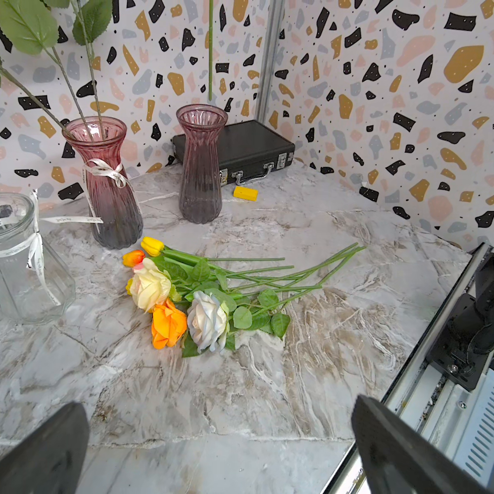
teleop here, will the orange bloom @ (168, 326) fit between the pads at 28 mm open? Reply YES or NO. NO.
Work out whether the orange bloom @ (168, 326) or the black case is the more distant one. black case
What is the depth value of the small yellow block, in mm? Roughly is fine. 704
